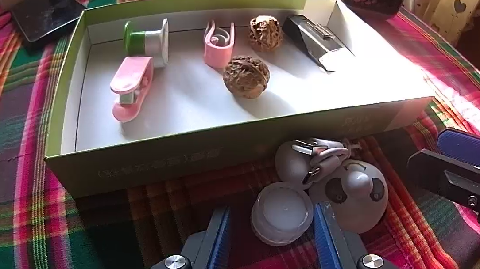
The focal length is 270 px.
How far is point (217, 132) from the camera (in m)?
0.117
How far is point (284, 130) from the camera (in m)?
0.136
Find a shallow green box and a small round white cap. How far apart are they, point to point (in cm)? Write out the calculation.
Shallow green box: at (139, 167), depth ~ 11.4 cm
Small round white cap: at (281, 219), depth ~ 11.7 cm
Difference in the image plane ~ 6.9 cm
Depth difference = 11.7 - 11.4 = 0.3 cm
Straight-line distance = sqrt(difference in the image plane**2 + depth difference**2) = sqrt(6.9**2 + 0.3**2) = 6.9 cm
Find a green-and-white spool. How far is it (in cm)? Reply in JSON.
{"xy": [146, 39], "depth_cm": 16.4}
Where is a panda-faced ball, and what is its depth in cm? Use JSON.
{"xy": [355, 195], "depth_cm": 13.1}
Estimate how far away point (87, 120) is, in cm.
14.1
